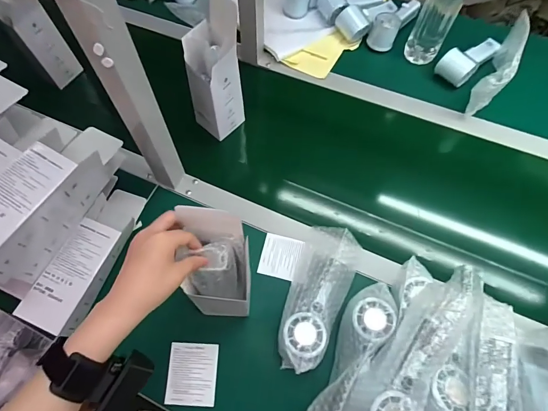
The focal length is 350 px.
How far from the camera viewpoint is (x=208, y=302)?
47.8cm

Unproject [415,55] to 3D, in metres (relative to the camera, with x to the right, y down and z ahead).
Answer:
(0.301, -0.323, 0.766)

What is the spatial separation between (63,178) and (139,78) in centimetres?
15.4

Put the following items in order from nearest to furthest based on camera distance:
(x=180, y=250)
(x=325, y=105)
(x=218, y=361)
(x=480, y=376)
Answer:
(x=180, y=250)
(x=480, y=376)
(x=218, y=361)
(x=325, y=105)

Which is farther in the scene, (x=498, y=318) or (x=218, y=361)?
(x=218, y=361)

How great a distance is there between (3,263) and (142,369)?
0.218 meters

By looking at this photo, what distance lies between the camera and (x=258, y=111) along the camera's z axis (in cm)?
98.1

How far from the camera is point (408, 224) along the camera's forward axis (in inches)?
45.16

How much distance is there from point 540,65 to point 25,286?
117.6cm

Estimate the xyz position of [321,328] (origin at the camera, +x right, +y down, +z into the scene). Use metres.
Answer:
(0.064, 0.166, 0.486)

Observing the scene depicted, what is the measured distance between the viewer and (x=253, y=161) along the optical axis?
1.103m

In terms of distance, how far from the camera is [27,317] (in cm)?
46.8

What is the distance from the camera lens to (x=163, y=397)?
0.500 metres

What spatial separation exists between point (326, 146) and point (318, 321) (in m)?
0.756

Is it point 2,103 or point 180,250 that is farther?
point 2,103

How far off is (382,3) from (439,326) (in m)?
0.714

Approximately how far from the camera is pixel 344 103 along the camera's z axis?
104.1 cm

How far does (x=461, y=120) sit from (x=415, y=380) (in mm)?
517

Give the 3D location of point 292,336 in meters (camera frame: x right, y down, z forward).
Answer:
(0.023, 0.175, 0.479)

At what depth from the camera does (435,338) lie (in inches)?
16.15

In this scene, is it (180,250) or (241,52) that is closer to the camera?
(180,250)

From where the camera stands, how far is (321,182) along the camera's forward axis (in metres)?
1.202

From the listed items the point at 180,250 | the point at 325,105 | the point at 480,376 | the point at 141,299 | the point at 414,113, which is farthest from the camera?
the point at 325,105
